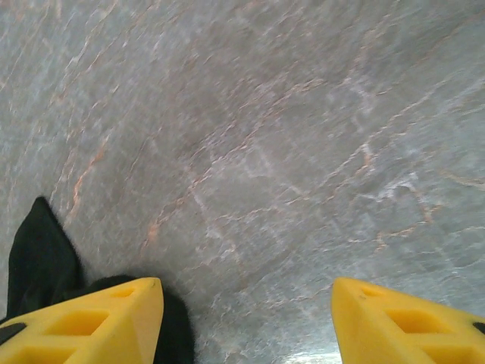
Relative to the gripper, the black t-shirt at column 38, row 254 is on the left.
Counting only the direction the gripper points, the black t-shirt at column 38, row 254 is ahead of the jaw tips by 19.7 centimetres.
